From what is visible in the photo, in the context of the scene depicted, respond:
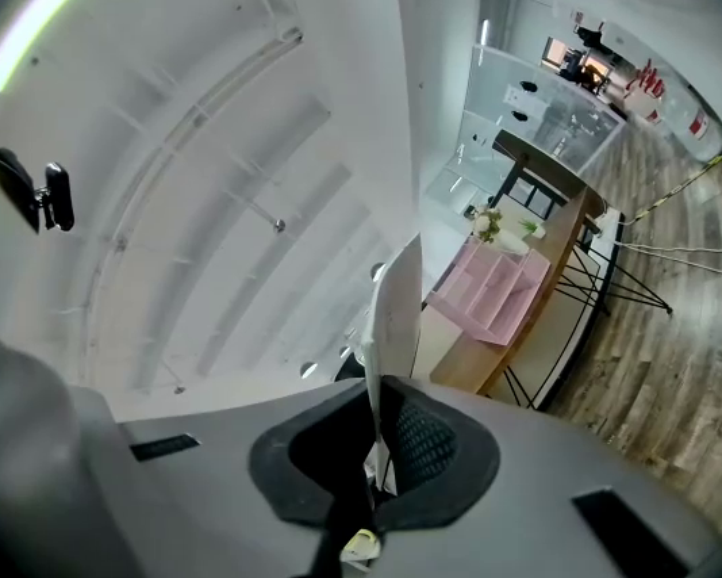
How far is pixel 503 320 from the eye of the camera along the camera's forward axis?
0.533m

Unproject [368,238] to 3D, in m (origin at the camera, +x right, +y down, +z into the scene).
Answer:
(0.192, -1.366, 5.448)

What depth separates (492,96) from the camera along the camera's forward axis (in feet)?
6.639

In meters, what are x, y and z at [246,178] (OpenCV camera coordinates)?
(-1.492, -1.388, 2.247)

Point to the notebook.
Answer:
(395, 313)

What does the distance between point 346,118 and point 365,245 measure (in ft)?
11.257

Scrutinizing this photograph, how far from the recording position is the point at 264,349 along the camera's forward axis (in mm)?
4813

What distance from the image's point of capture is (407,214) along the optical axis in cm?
364.5

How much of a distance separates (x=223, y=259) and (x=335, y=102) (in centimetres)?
265.2

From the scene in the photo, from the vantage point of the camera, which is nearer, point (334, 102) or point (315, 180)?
point (334, 102)

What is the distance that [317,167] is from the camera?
9.697ft

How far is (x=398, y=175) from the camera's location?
272.0 cm

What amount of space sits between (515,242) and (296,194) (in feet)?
10.312

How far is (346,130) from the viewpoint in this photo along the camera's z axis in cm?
245.3

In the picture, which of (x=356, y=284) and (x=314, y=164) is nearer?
(x=314, y=164)

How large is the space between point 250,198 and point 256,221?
1.346 ft

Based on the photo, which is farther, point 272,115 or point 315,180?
point 315,180

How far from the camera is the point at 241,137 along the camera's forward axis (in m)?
1.826
